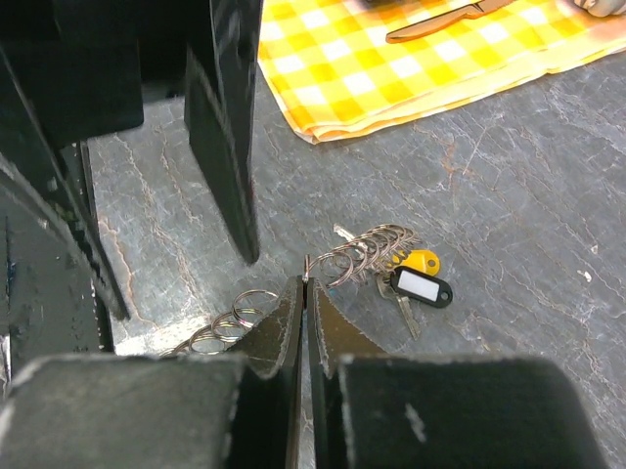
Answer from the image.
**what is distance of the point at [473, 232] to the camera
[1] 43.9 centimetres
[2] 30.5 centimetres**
2

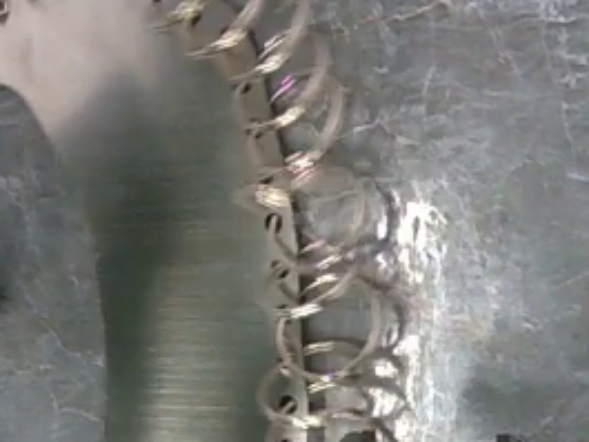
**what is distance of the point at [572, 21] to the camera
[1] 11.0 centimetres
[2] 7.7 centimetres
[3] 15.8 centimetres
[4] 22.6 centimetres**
3

